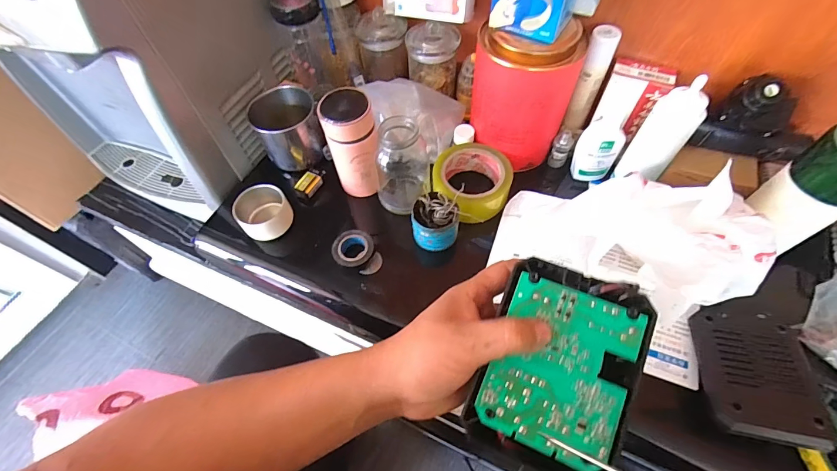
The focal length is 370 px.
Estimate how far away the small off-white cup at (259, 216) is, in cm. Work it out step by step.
Endpoints: (231, 212), (293, 212)
Actual span ≈ 8.5 cm
Span in pixels = 293 - 231 = 62 px
Depth = focal length · actual span / span in pixels = 370 · 8.5 / 62 = 50.7 cm
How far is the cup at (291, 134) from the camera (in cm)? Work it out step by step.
Endpoints: (268, 89), (312, 166)
Actual span ≈ 13.1 cm
Span in pixels = √((312 - 268)² + (166 - 89)²) = 89 px
Depth = focal length · actual span / span in pixels = 370 · 13.1 / 89 = 54.5 cm
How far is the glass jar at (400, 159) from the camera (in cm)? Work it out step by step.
Endpoints: (404, 116), (404, 215)
Actual span ≈ 12.9 cm
Span in pixels = 215 - 116 = 99 px
Depth = focal length · actual span / span in pixels = 370 · 12.9 / 99 = 48.2 cm
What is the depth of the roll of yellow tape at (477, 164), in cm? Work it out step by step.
Endpoints: (432, 182), (512, 182)
Actual span ≈ 11.0 cm
Span in pixels = 512 - 432 = 80 px
Depth = focal length · actual span / span in pixels = 370 · 11.0 / 80 = 50.9 cm
